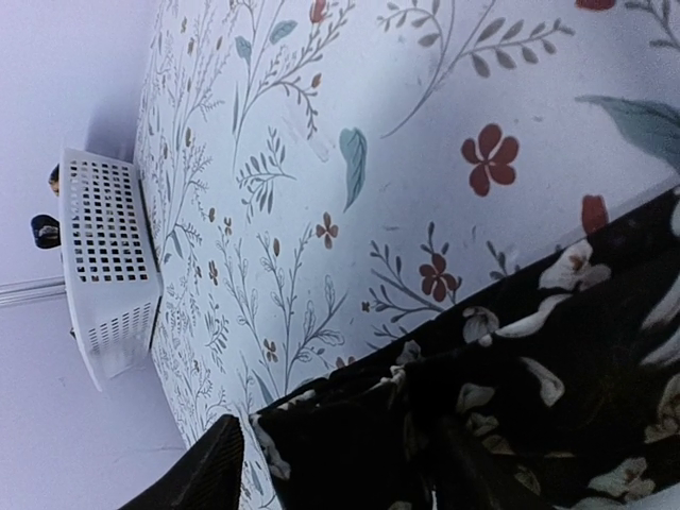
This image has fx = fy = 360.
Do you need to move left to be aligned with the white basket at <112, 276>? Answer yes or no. yes
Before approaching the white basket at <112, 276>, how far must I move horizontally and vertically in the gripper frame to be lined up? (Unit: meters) left 0.23 and down 0.07
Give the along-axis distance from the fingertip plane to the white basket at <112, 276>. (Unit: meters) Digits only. 0.21
